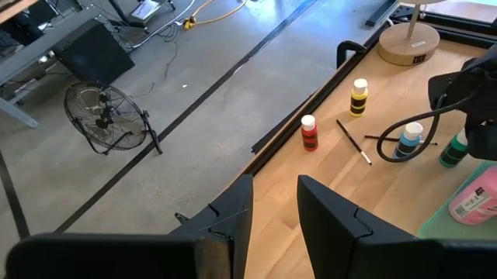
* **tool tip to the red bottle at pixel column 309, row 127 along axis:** 40.4 centimetres
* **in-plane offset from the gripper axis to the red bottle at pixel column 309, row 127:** Right by 10.9 centimetres, then down by 9.4 centimetres
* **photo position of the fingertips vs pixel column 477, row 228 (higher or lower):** Higher
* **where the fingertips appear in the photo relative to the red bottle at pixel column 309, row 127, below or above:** Below
